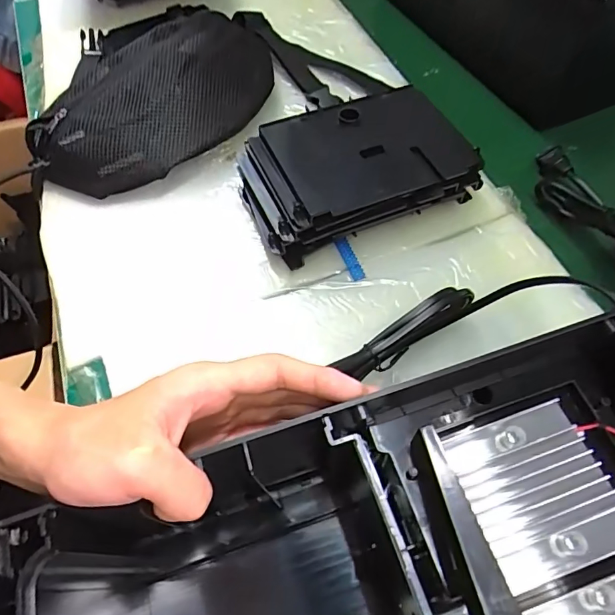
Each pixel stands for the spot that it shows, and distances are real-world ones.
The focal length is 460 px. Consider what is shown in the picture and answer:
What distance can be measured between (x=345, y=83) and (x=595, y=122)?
295mm

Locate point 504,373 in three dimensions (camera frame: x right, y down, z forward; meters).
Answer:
(0.108, 0.036, 0.250)

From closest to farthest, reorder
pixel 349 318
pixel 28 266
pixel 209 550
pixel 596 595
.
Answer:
1. pixel 596 595
2. pixel 209 550
3. pixel 349 318
4. pixel 28 266

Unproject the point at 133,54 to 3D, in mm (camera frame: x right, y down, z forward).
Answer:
(-180, -263, 475)

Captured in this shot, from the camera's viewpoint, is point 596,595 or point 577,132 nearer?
point 596,595

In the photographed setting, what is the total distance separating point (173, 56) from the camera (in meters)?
0.480

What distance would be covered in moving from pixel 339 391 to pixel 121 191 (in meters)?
0.359

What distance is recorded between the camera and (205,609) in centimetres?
28.7

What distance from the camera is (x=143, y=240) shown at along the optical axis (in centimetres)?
51.1

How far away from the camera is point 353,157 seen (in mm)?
407

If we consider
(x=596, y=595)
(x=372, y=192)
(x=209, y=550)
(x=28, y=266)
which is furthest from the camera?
(x=28, y=266)

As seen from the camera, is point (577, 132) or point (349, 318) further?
point (577, 132)

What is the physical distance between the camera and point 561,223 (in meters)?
0.452

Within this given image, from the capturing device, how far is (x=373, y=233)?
0.424 meters

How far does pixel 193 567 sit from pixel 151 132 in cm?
38.8

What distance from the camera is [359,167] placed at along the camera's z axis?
416 mm

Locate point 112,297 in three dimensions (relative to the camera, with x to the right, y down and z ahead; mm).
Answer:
(-240, -12, 563)

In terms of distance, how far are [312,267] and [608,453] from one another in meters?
0.256

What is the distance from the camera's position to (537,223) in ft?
1.455

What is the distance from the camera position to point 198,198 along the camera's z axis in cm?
46.0

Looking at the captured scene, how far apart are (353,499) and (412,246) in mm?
224

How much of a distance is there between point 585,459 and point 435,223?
252 millimetres
